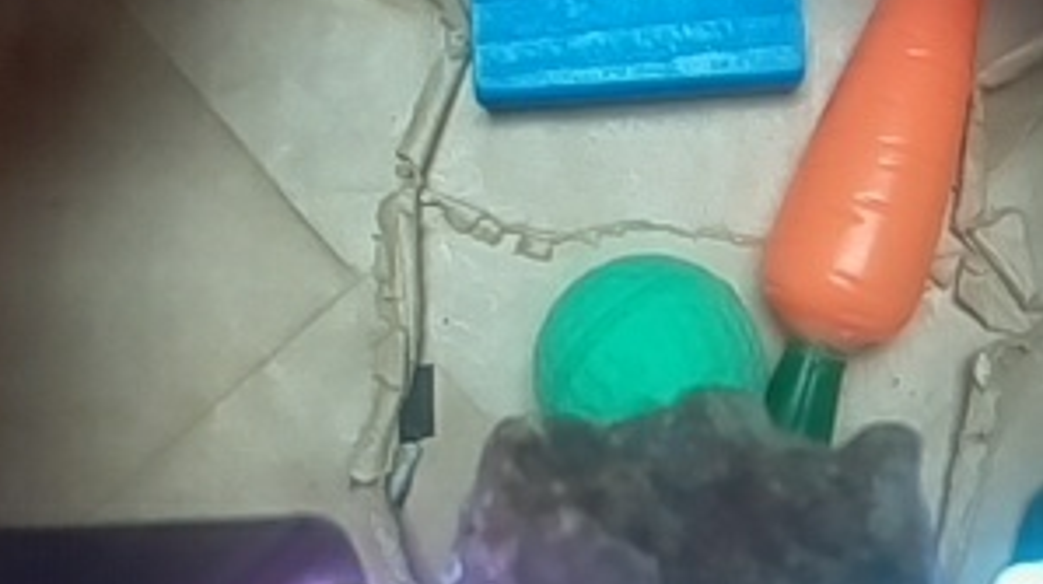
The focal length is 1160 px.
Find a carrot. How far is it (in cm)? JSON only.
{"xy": [883, 152], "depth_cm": 19.9}
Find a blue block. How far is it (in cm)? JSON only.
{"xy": [631, 15], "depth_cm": 21.4}
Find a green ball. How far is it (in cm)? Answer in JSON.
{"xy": [638, 347], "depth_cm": 19.6}
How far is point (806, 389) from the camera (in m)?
0.21
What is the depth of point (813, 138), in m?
0.21
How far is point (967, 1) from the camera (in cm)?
21.1
